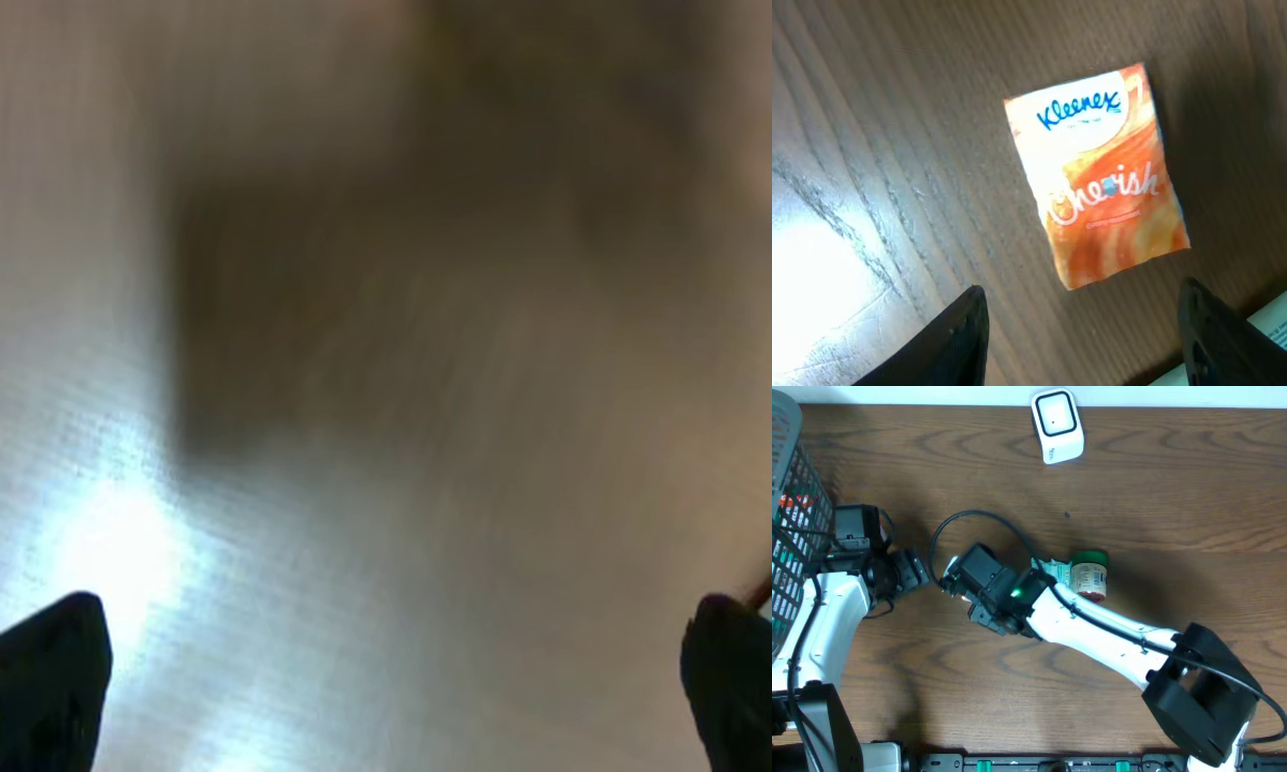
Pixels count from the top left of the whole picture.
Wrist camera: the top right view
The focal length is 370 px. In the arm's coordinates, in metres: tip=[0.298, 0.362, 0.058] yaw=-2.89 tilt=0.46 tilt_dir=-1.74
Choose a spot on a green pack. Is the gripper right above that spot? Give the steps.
Green pack: at (1285, 328)
Going straight down, the gripper lands at: (1044, 258)
Offset right in the image ≈ 0.103 m
Offset up in the image ≈ -0.032 m
Image right, in the arm's axes = (cos(yaw), sin(yaw)) = (cos(-2.89), sin(-2.89)) = (-0.969, -0.249)
Image up, in the arm's axes = (-sin(yaw), cos(yaw)) = (0.249, -0.969)
Move = offset right × image right + offset up × image up = 0.103 × (-0.969, -0.249) + (-0.032) × (0.249, -0.969) = (-0.108, 0.005) m
Goal = tip + move = (0.298, 0.362) + (-0.108, 0.005) = (0.190, 0.367) m
Length of the move = √((-0.108)² + 0.005²) = 0.108 m
Lined up (within 0.02 m)? 0.108 ≥ 0.02, so no
